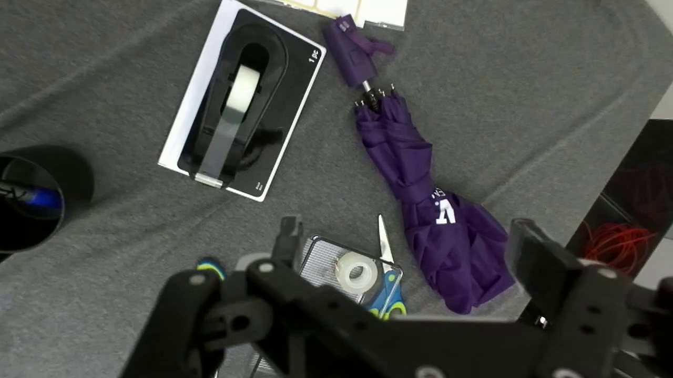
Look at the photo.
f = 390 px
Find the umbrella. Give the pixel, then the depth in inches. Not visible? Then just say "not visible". (407, 163), 18.2 inches
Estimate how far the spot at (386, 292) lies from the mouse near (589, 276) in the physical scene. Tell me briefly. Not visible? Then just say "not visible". not visible
